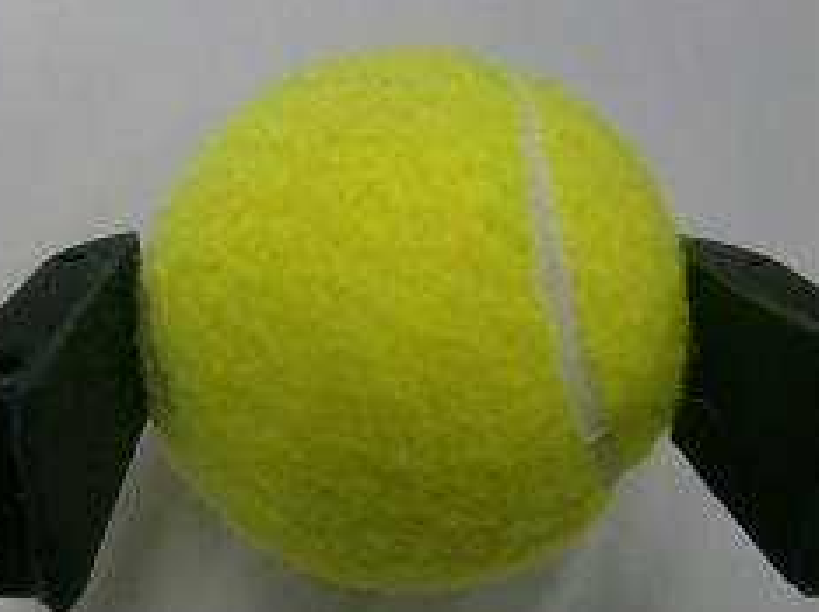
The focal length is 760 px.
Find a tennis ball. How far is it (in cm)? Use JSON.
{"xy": [411, 333], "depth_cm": 7.4}
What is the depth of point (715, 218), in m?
0.17
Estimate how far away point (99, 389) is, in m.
0.09
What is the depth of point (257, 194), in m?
0.08
